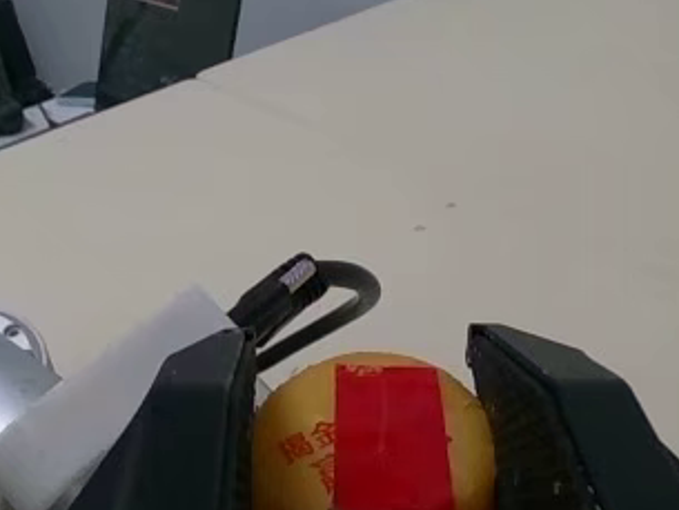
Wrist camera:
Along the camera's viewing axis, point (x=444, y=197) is 51 centimetres out.
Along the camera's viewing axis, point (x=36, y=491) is 14 centimetres out.
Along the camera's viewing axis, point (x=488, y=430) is 9 centimetres out.
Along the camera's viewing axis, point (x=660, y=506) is 7 centimetres out.
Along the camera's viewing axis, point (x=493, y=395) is 9 centimetres out.
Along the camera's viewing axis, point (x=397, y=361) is 10 centimetres out.
